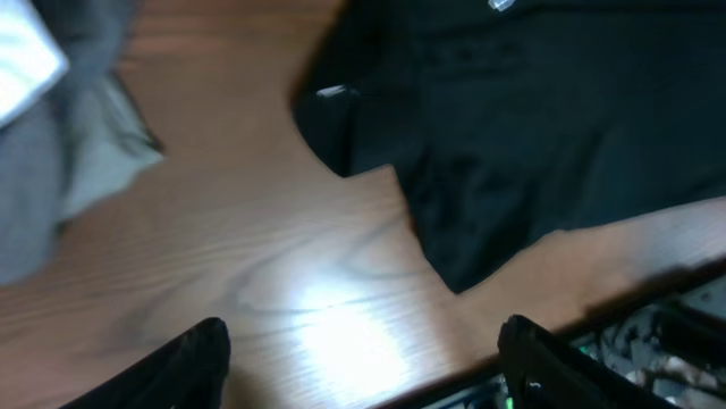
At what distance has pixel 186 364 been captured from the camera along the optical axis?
0.240 feet

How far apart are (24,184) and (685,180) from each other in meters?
0.65

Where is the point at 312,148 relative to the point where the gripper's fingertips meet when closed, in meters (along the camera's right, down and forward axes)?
(-0.044, -0.082, 0.220)

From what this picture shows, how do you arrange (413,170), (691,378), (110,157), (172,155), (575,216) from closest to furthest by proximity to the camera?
(110,157), (172,155), (413,170), (575,216), (691,378)

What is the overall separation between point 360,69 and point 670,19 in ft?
1.23

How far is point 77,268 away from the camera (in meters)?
0.31

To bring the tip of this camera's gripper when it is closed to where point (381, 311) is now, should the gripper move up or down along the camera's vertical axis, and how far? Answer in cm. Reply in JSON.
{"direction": "down", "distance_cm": 7.5}

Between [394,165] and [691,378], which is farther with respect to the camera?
[691,378]

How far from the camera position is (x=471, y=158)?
0.37 meters

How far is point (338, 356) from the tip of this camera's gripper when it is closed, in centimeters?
30.2

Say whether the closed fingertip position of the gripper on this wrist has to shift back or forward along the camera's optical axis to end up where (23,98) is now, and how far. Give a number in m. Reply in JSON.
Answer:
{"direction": "forward", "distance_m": 0.105}

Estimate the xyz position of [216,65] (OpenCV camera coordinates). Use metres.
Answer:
(-0.127, -0.118, 0.311)

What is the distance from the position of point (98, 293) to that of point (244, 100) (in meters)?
0.21

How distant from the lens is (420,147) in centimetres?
34.8

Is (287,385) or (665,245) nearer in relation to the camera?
(287,385)

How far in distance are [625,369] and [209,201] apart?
0.49m

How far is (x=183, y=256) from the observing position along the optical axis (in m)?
0.32

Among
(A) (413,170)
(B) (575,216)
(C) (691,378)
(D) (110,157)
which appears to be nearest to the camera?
(D) (110,157)

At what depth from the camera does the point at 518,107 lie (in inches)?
14.71

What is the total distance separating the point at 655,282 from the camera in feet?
1.50

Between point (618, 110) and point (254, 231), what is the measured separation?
1.356 ft

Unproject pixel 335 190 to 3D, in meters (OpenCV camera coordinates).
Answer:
(-0.029, -0.014, 0.349)

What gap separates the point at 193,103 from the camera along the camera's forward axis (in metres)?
0.31

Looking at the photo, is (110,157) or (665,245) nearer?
(110,157)

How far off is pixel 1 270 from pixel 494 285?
42.1 cm

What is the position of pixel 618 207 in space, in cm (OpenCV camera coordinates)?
(29.2, 0.3, 42.1)

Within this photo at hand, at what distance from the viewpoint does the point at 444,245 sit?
1.157ft
